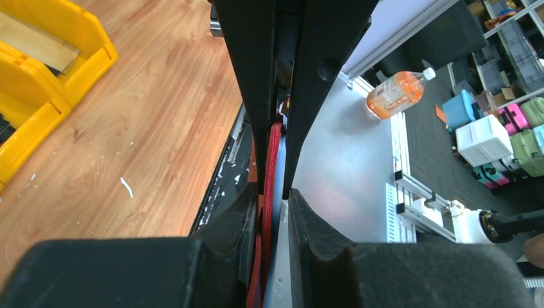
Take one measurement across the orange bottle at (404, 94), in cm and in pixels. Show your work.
Actual size ≈ 10.5 cm
Endpoints: (392, 76), (411, 105)
Size in pixels = sqrt((411 - 392)^2 + (105 - 76)^2) = 35 px
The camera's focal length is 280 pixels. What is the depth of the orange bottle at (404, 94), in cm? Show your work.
Distance = focal length * actual size / size in pixels = 280 * 10.5 / 35 = 84.0 cm
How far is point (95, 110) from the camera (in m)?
0.42
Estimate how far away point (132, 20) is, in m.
0.52
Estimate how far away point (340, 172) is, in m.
0.69
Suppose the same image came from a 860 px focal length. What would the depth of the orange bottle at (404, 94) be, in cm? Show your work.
Distance = focal length * actual size / size in pixels = 860 * 10.5 / 35 = 258.0 cm
